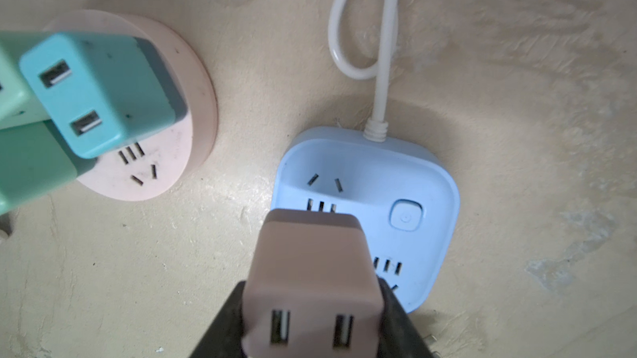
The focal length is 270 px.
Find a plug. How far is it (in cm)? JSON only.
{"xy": [310, 274], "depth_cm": 7.9}
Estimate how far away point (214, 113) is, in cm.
16.5
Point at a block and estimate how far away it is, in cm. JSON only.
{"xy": [407, 167], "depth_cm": 13.3}
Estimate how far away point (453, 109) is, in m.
0.151
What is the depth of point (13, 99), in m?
0.101
